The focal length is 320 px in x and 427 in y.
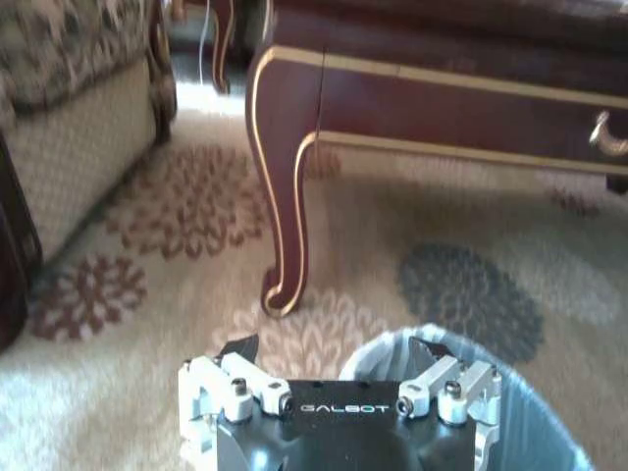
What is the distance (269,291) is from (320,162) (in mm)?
609

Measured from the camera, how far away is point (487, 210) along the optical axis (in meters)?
1.118

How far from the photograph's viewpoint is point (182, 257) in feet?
2.538

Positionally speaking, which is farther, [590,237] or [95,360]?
[590,237]

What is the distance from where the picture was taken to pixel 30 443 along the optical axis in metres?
0.457

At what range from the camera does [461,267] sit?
87.7 cm

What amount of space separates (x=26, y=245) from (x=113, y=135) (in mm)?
346

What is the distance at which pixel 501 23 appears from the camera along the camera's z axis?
466 millimetres

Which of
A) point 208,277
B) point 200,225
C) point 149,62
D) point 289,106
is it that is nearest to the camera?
point 289,106

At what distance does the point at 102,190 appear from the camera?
839mm

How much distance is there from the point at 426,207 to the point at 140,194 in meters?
0.905

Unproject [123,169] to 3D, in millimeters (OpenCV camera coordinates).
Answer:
(-570, -149, 929)

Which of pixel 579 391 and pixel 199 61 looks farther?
pixel 199 61

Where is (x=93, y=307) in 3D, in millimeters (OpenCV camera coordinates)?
(-452, 106, 639)

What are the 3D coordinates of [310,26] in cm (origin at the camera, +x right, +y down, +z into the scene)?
(-1.1, -23.5, 47.3)

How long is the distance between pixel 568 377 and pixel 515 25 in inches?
21.18

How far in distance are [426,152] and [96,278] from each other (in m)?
0.710

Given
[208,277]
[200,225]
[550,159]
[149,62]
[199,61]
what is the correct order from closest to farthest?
[550,159] → [208,277] → [200,225] → [149,62] → [199,61]

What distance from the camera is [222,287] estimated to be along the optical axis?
2.362 ft

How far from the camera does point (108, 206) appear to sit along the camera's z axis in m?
0.867

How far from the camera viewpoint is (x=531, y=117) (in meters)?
0.546

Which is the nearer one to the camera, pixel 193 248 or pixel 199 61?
pixel 193 248

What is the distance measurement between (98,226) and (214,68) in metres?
1.129
